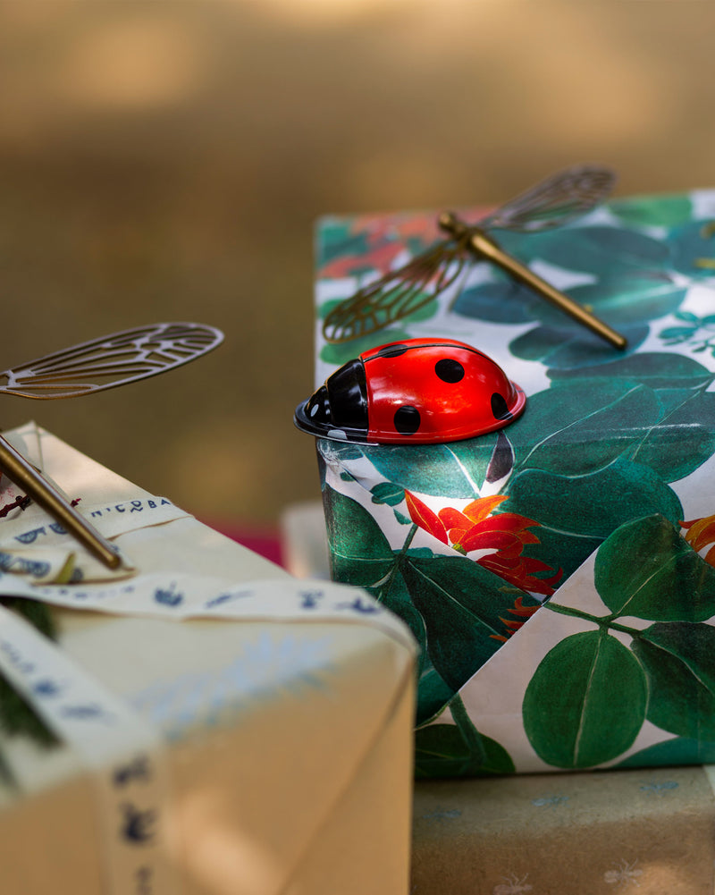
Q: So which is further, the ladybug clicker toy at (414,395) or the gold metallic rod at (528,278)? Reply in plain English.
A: Out of the ladybug clicker toy at (414,395) and the gold metallic rod at (528,278), the one further from the camera is the gold metallic rod.
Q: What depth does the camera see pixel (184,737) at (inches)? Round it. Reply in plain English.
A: Pixel (184,737) lies at roughly 8 inches from the camera.
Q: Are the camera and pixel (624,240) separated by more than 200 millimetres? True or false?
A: True
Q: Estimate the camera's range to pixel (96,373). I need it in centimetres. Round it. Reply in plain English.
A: The distance between the lens and pixel (96,373) is 28 centimetres.
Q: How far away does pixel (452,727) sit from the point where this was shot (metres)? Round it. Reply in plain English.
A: Pixel (452,727) has a depth from the camera of 0.27 metres.
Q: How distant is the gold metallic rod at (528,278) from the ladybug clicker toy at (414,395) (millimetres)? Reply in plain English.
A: Between the ladybug clicker toy at (414,395) and the gold metallic rod at (528,278), the distance is 80 millimetres.
